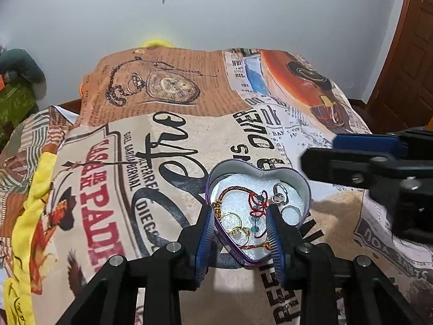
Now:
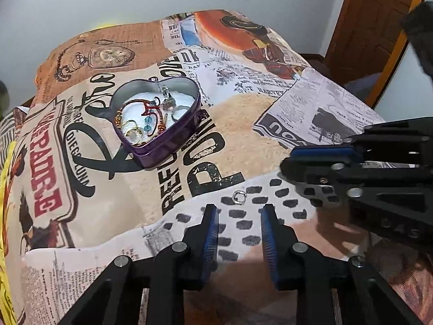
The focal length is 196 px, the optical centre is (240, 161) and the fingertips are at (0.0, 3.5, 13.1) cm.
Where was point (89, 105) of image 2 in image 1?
[164, 165]
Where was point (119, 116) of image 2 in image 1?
[220, 205]
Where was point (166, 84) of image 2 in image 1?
[272, 173]
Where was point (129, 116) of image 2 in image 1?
[231, 207]
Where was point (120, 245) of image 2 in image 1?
out of view
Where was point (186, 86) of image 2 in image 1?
[294, 181]
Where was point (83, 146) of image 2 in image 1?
[161, 223]
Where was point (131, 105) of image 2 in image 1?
[232, 192]
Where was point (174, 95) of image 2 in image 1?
[281, 190]
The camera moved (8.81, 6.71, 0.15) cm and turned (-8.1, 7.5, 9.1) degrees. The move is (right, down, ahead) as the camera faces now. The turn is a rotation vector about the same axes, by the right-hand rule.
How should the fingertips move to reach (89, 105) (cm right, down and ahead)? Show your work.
Match in image 1: (164, 165)
Lens distortion: too large to triangulate
Estimated depth ≈ 19.5 cm
Right of the camera ≈ -20.0 cm
Down from the camera ≈ -7.4 cm
Offset = (right, down, depth) − fingertips = (-20.0, -7.4, 19.5) − (0.0, 3.5, 13.1) = (-20.0, -10.9, 6.4) cm
Would closing now pinch that exact spot? no
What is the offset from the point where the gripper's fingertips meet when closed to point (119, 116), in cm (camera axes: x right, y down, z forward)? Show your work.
Match in image 1: (220, 205)
Lens distortion: too large to triangulate
Estimated depth ≈ 17.1 cm
Right of the camera ≈ -12.5 cm
Down from the camera ≈ -4.7 cm
Offset = (right, down, depth) − fingertips = (-12.5, -4.7, 17.1) − (0.0, 3.5, 13.1) = (-12.5, -8.2, 4.0) cm
Would closing now pinch that exact spot? no
